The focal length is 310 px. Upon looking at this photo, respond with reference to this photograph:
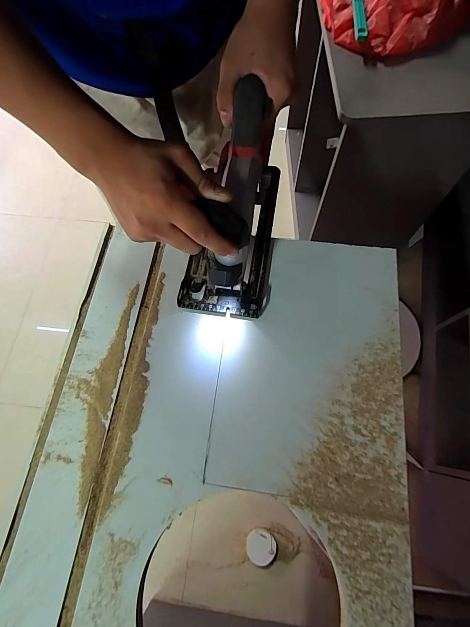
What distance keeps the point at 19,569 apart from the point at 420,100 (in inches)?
36.08

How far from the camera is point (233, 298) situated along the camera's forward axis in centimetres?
38.8

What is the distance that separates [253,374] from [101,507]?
206 mm

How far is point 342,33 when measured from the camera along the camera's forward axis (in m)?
0.645

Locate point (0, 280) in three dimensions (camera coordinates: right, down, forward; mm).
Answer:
(-950, -133, 1270)

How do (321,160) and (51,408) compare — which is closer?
(51,408)

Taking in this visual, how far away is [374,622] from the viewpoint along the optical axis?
277 mm

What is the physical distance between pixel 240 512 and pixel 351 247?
3.104ft

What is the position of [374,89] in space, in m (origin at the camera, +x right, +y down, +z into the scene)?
(0.277, -0.445, 0.622)

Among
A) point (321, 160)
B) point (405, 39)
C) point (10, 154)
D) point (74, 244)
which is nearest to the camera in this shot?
point (405, 39)

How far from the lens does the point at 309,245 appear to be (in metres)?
0.414

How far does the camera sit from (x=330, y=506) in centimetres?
30.8

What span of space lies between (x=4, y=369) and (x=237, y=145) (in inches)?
49.16

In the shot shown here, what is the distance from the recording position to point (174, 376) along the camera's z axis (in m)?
0.361

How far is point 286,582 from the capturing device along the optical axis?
0.920m

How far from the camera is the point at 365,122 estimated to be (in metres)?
0.605

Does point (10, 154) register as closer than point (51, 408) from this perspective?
No

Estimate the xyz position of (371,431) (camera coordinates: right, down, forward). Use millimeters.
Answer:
(144, 124, 330)

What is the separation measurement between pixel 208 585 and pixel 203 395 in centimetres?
91.2

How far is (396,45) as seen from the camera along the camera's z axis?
0.614 m

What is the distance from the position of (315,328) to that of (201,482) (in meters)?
0.210

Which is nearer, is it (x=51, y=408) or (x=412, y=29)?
(x=51, y=408)

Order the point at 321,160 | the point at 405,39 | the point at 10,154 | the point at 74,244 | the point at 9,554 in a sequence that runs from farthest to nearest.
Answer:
the point at 10,154 > the point at 74,244 > the point at 321,160 > the point at 405,39 > the point at 9,554
